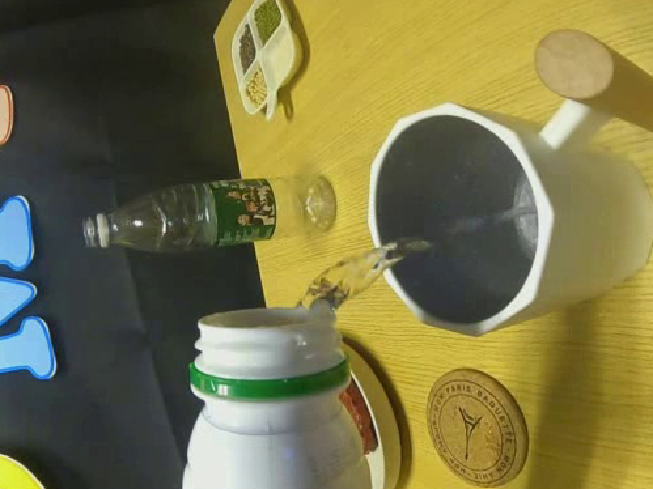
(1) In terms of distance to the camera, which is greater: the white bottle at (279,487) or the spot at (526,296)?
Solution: The spot at (526,296).
